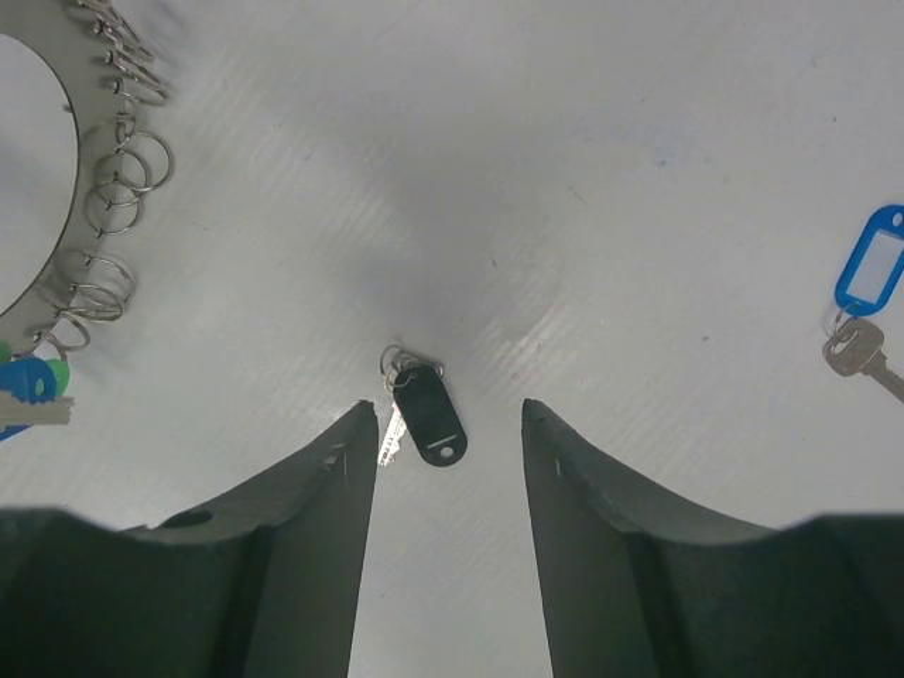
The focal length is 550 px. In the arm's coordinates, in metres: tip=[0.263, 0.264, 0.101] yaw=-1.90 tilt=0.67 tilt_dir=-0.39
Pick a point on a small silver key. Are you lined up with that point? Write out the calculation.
Small silver key: pixel (852, 352)
Where the gripper would land if lowered straight down: (441, 345)
Error right in the image ≈ 0.183 m
Error up in the image ≈ -0.007 m
Image right, in the arm's axes = (cos(yaw), sin(yaw)) = (cos(-1.90), sin(-1.90)) = (-0.323, -0.946)
Image up, in the arm's axes = (-sin(yaw), cos(yaw)) = (0.946, -0.323)
Move = error right · image right + error up · image up = 0.183 · (-0.323, -0.946) + (-0.007) · (0.946, -0.323) = (-0.066, -0.171) m
New position = tip + move = (0.263, 0.264) + (-0.066, -0.171) = (0.197, 0.093) m
Length of the move = √((-0.066)² + (-0.171)²) = 0.183 m
Lined up (within 0.02 m)? 0.183 ≥ 0.02, so no
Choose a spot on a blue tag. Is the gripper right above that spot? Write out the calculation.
Blue tag: pixel (873, 269)
Where the gripper would land if lowered straight down: (441, 345)
Error right in the image ≈ 0.186 m
Error up in the image ≈ 0.030 m
Image right, in the arm's axes = (cos(yaw), sin(yaw)) = (cos(-1.90), sin(-1.90)) = (-0.323, -0.946)
Image up, in the arm's axes = (-sin(yaw), cos(yaw)) = (0.946, -0.323)
Move = error right · image right + error up · image up = 0.186 · (-0.323, -0.946) + 0.030 · (0.946, -0.323) = (-0.032, -0.186) m
New position = tip + move = (0.263, 0.264) + (-0.032, -0.186) = (0.231, 0.078) m
Length of the move = √((-0.032)² + (-0.186)²) = 0.189 m
Lined up (within 0.02 m)? 0.189 ≥ 0.02, so no
